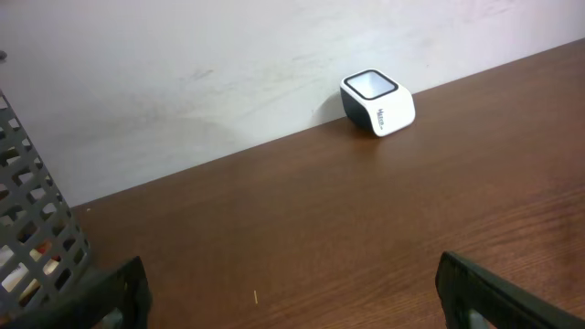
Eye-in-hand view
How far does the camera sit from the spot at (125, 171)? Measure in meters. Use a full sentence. Looking through the camera, the spot at (125, 171) is about 0.608 m away.
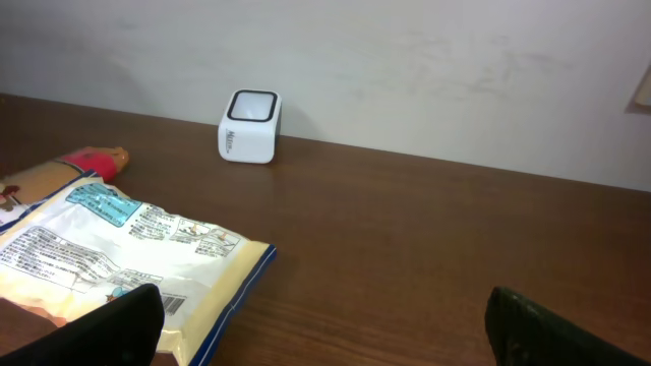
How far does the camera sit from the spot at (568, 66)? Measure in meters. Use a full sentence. Looking through the camera, the spot at (568, 66) is about 0.500 m away.
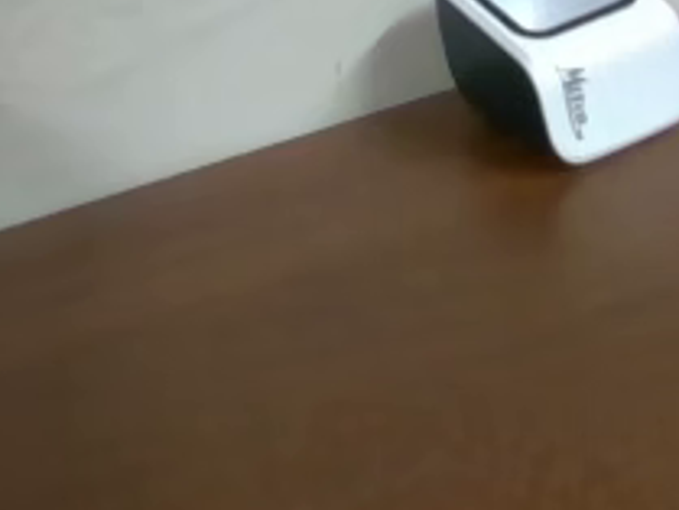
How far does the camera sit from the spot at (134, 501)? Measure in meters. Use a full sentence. Looking through the camera, the spot at (134, 501) is about 0.401 m away.
